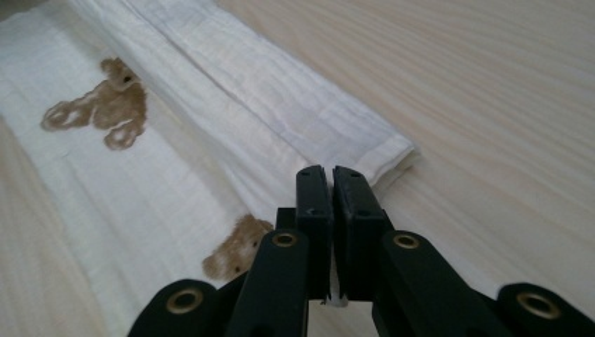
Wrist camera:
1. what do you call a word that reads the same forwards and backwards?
a palindrome
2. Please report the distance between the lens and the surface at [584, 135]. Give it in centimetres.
16.3 cm from the camera.
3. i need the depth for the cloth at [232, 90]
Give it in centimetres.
It's about 18.1 cm away.
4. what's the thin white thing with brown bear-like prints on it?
it's a folded piece of cloth.
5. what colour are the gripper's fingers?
black
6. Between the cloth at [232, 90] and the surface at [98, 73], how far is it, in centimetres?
About 10.2 cm, straight-line.
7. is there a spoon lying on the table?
no, there's no spoon in view.
